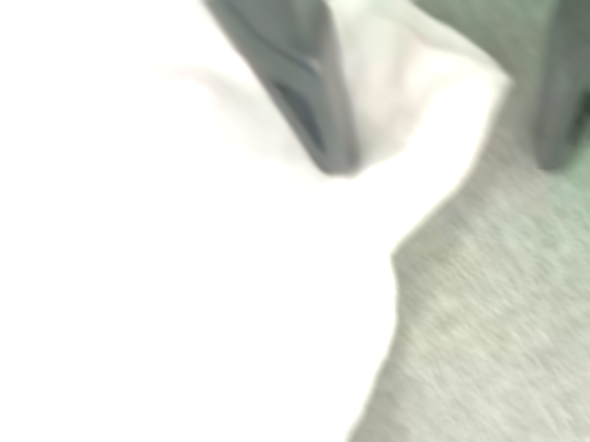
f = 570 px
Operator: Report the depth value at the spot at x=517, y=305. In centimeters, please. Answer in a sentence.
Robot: The spot at x=517, y=305 sits 11.2 centimeters from the camera.
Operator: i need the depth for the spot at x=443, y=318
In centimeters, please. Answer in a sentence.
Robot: Measured from the camera, the spot at x=443, y=318 is 11.8 centimeters away.
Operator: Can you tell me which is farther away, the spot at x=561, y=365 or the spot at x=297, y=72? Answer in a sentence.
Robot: Depth comparison of the spot at x=561, y=365 and the spot at x=297, y=72: the farther is the spot at x=561, y=365.
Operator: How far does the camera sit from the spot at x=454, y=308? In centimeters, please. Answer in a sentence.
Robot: The picture puts the spot at x=454, y=308 at a depth of 11.7 centimeters.
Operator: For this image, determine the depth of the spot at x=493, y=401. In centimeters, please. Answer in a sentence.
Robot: The distance from the camera to the spot at x=493, y=401 is 11.8 centimeters.
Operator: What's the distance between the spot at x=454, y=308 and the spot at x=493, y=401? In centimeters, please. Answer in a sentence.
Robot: The straight-line distance between the spot at x=454, y=308 and the spot at x=493, y=401 is 2.3 centimeters.
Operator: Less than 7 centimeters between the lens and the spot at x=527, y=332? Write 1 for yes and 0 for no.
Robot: 0
